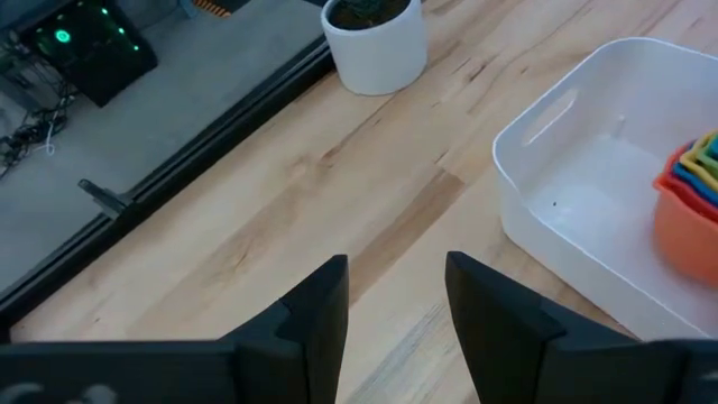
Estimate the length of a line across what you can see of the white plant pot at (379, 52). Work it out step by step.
Real span: about 10.1 cm
Opposite edges: (330, 47), (426, 47)
Span in the image = 426 - 330 = 96 px
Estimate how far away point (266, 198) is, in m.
0.346
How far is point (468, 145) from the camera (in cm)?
32.1
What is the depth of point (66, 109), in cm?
243.6
